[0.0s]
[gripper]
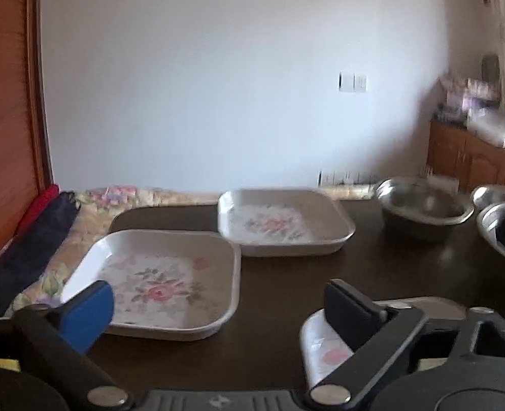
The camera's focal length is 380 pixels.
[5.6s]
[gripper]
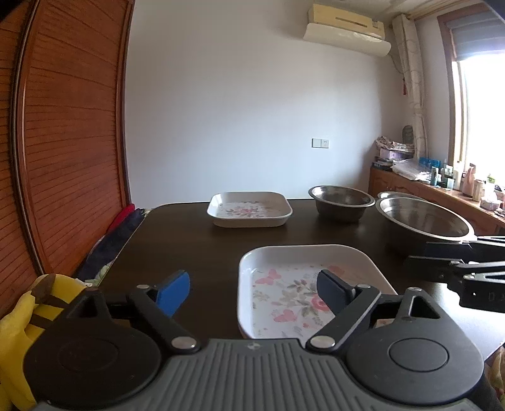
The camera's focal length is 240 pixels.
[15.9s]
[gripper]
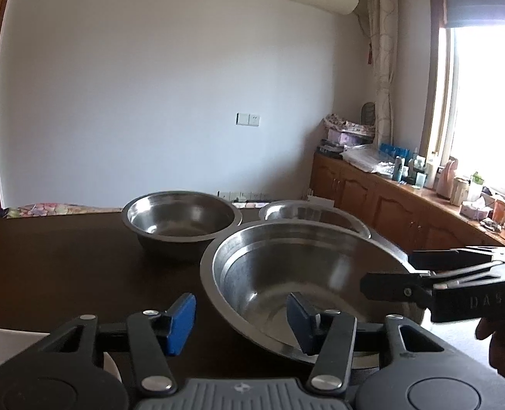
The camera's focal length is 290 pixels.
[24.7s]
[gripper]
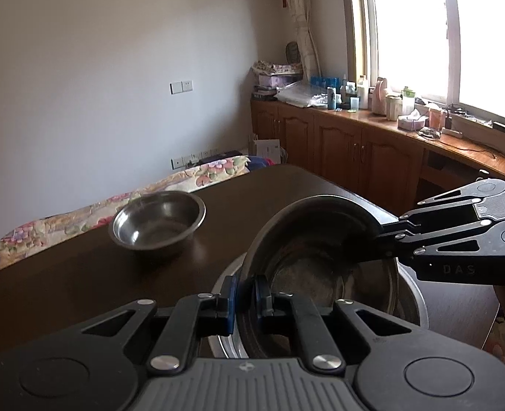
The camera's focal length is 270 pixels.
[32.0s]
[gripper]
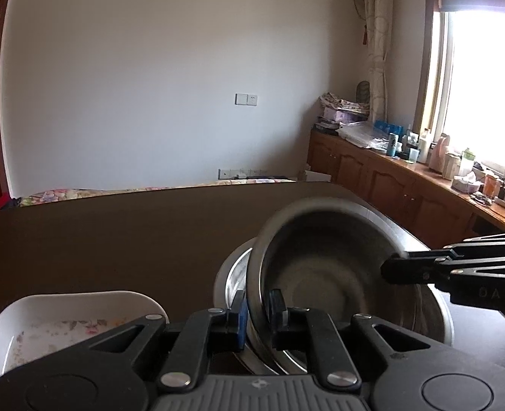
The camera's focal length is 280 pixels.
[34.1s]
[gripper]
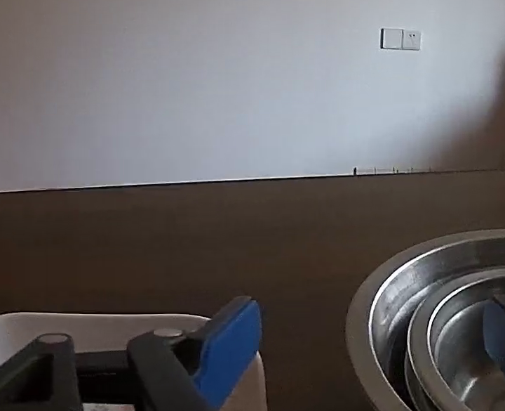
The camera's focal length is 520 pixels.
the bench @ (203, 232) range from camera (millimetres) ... 364
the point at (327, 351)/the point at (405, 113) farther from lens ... point at (405, 113)
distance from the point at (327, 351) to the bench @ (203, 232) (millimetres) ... 153
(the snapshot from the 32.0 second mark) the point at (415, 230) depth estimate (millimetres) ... 1222
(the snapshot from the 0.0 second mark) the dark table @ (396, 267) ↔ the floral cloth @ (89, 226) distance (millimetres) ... 903
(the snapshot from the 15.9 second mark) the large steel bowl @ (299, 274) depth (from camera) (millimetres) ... 230
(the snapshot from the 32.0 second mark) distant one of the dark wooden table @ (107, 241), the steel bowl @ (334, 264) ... dark wooden table
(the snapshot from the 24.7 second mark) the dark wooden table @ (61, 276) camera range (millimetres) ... 272
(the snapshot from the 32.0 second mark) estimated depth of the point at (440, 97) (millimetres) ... 1400
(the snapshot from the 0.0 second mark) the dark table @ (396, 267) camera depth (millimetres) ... 345
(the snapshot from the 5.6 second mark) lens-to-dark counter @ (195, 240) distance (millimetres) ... 319
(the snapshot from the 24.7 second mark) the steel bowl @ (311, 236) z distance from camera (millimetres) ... 176
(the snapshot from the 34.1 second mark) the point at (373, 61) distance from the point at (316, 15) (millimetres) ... 287
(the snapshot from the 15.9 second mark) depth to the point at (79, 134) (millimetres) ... 1590
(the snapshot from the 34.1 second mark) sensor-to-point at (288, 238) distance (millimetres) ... 350
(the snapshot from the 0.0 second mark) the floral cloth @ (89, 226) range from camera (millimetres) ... 1010
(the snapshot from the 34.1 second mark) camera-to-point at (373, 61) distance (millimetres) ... 1902
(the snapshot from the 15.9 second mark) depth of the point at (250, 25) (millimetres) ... 1653
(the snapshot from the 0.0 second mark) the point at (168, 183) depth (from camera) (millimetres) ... 2067
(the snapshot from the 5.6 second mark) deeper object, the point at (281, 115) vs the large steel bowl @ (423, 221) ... point at (281, 115)
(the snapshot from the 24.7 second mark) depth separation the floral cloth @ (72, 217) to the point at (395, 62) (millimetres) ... 352
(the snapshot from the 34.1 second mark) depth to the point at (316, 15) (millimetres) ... 1846
